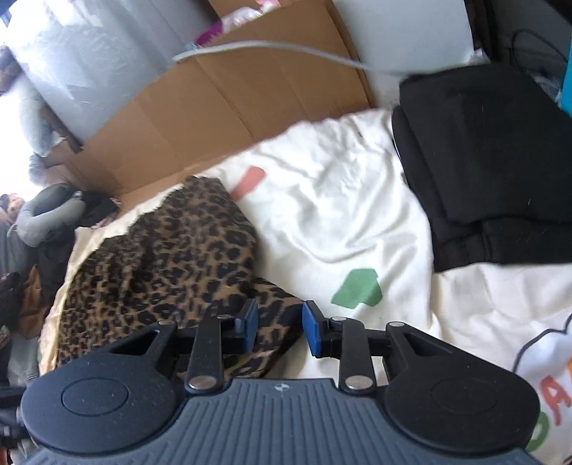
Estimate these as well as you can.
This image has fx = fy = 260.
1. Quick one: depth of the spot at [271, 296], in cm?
22.5 centimeters
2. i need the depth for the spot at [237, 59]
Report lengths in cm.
34.6 centimeters
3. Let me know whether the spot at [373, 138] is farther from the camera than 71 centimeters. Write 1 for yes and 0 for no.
0
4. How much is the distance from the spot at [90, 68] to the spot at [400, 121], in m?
0.686 meters
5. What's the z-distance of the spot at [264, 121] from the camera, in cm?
45.2 centimeters
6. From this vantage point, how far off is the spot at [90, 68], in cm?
40.9 centimeters
